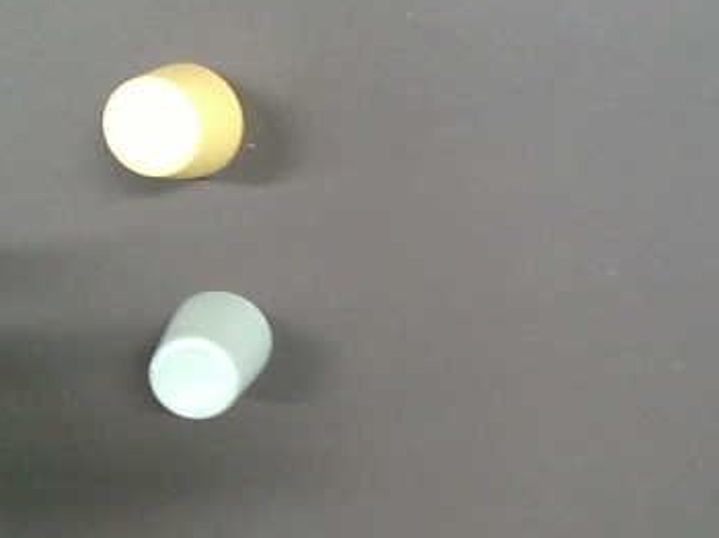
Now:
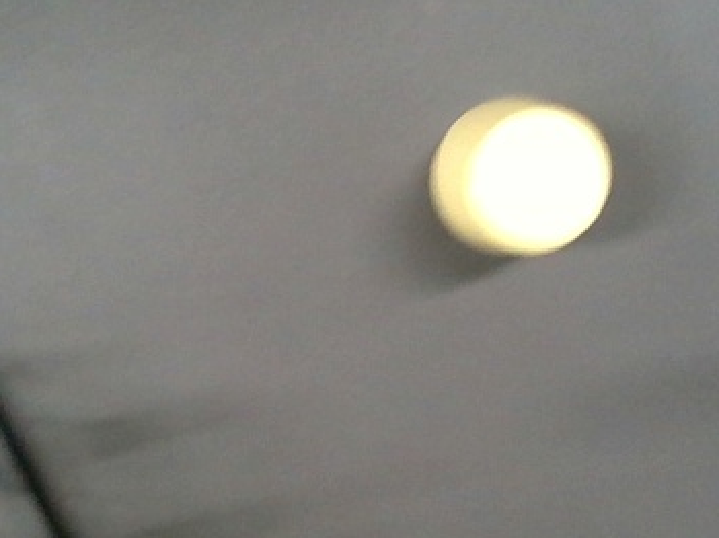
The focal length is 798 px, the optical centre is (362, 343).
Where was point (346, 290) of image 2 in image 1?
[59, 184]
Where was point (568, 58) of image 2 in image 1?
[235, 42]
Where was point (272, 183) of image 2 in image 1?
[11, 94]
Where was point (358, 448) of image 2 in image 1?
[59, 304]
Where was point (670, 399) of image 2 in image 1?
[292, 311]
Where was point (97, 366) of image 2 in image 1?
out of view
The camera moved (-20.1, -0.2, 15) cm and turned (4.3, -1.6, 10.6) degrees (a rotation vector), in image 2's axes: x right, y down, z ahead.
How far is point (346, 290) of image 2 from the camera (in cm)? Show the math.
Same point in image 1: (59, 184)
Lens distortion: small
With the camera's turn undone = (59, 184) rotated by (-4.3, 1.6, -10.6) degrees = (69, 301)
Parallax in x = 69 - 346 = -277 px
Pixels from centre = 69 - 362 = -293 px
Depth = (focal length * move right - pixels from centre * move ahead) / parallax = (798 * (-20.1) - (-293) * 15) / (-277) = (-16039.8 - (-4395)) / (-277) = -11644.8 / (-277) = 42.0 cm
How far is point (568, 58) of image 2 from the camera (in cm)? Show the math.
Same point in image 1: (235, 42)
Lens distortion: small
With the camera's turn undone = (235, 42) rotated by (-4.3, 1.6, -10.6) degrees = (214, 135)
Parallax in x = 214 - 568 = -354 px
Pixels from centre = 214 - 362 = -148 px
Depth = (focal length * move right - pixels from centre * move ahead) / parallax = (798 * (-20.1) - (-148) * 15) / (-354) = (-16039.8 - (-2220)) / (-354) = -13819.8 / (-354) = 39.0 cm
